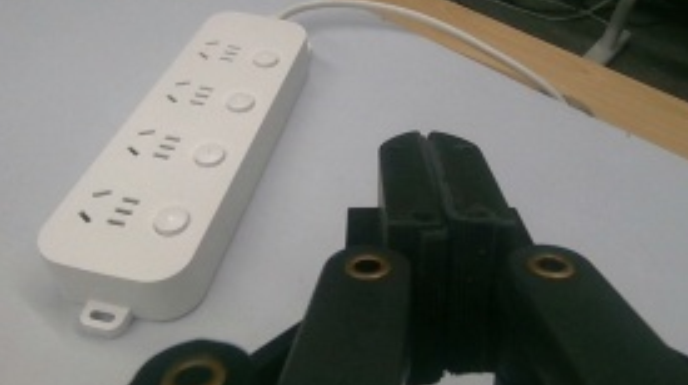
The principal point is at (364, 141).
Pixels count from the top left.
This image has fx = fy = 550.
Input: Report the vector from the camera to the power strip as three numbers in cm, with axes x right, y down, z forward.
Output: -9.8, 3.9, 23.5
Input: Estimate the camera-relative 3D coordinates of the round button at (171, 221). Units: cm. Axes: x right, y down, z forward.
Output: -8.5, 3.5, 23.9
